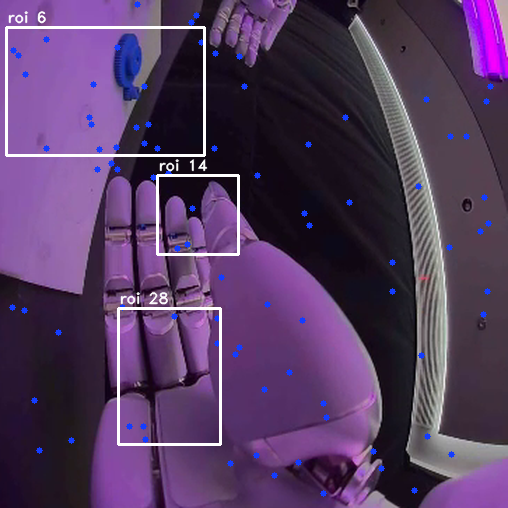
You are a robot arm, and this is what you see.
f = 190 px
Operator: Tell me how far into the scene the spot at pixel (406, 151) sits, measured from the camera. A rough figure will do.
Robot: 1258 mm
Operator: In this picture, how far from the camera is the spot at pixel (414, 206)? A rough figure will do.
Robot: 1171 mm
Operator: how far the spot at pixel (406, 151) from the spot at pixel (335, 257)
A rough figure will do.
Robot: 1272 mm
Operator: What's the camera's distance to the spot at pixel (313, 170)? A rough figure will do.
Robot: 895 mm
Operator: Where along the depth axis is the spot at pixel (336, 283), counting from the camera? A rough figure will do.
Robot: 837 mm
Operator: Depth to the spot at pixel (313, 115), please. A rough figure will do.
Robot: 981 mm
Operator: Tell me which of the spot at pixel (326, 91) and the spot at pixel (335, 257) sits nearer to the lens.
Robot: the spot at pixel (335, 257)
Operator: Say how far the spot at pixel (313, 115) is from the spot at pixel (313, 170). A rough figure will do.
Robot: 335 mm
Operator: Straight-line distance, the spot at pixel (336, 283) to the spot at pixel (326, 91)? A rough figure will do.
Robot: 1056 mm
